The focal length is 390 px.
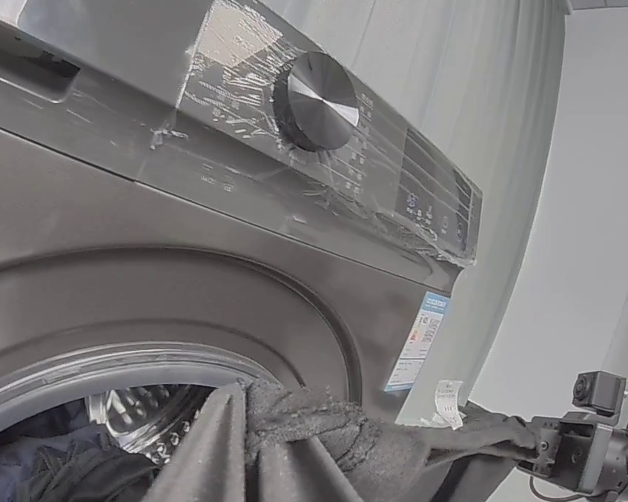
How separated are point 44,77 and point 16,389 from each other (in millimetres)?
159

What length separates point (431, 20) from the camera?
1.103 m

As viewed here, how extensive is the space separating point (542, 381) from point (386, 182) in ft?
7.771

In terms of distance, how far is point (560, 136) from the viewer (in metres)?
2.242

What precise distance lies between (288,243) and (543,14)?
256.8 cm

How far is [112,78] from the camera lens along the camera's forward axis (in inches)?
5.38

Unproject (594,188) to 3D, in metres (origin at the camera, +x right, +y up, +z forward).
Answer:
(1.707, 0.307, 2.094)

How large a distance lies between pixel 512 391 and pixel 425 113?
1.822m

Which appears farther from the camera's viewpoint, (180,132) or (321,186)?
(321,186)

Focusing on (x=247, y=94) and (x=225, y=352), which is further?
(x=225, y=352)

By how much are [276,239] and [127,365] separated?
115 mm

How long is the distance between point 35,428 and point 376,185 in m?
0.533

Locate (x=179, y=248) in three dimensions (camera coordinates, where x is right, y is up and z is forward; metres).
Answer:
(-0.072, 0.000, 0.201)

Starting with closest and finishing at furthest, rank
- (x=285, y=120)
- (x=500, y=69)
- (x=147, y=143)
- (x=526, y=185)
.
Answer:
(x=147, y=143) → (x=285, y=120) → (x=500, y=69) → (x=526, y=185)

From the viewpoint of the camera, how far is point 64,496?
318 millimetres

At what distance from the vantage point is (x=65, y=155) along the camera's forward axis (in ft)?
0.462

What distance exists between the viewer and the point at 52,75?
12.6cm

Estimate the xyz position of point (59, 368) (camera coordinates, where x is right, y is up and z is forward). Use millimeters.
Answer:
(-131, -68, 176)

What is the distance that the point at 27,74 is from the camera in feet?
0.389

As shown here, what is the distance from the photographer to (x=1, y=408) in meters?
0.156

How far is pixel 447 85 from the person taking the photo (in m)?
1.242

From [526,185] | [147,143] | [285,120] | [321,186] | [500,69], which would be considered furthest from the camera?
[526,185]

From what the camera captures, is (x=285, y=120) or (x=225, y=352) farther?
(x=225, y=352)
